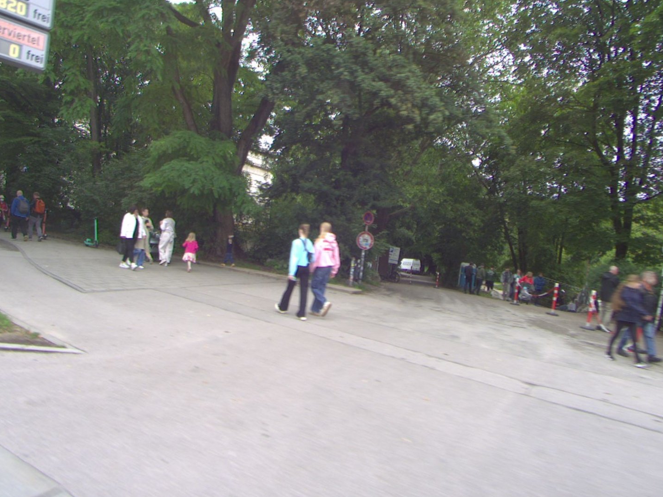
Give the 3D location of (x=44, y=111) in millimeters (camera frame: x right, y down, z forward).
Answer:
(-15558, -7118, 24525)

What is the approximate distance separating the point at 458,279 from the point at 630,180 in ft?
65.4

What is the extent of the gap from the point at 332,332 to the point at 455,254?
123ft

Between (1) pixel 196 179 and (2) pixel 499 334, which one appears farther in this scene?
(1) pixel 196 179

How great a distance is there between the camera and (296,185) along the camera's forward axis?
13.5m

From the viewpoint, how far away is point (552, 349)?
8490mm

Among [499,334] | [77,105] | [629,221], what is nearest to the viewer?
[499,334]

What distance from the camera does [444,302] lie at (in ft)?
45.9

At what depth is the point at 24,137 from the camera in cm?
2404

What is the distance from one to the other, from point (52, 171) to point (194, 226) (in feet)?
28.0

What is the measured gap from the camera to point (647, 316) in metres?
7.71

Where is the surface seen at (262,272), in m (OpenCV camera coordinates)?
(-2.27, 0.76, 15.01)

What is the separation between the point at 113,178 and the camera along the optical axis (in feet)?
61.8

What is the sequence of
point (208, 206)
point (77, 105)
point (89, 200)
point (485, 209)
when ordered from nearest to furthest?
1. point (77, 105)
2. point (208, 206)
3. point (89, 200)
4. point (485, 209)

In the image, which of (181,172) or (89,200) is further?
(89,200)

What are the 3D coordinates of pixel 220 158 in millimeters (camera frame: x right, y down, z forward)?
(-3595, -2814, 14784)

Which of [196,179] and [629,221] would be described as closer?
[196,179]

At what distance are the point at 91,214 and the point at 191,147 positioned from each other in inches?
344

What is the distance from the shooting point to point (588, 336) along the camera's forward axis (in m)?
10.6

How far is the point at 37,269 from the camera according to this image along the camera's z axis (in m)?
10.3

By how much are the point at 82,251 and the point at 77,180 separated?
5.89m

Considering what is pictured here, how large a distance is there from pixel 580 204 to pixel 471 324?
19.1 meters

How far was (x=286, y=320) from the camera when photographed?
26.0 feet
